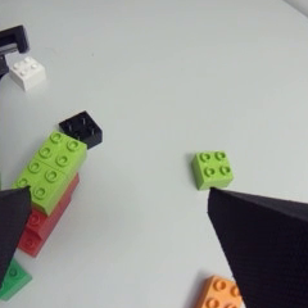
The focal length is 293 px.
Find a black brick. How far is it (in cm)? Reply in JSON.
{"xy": [81, 128], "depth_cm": 27.8}
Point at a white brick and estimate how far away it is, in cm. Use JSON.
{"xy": [26, 71], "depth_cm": 32.2}
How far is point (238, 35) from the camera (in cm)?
44.5
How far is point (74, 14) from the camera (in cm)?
44.9
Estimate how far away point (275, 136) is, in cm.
31.1
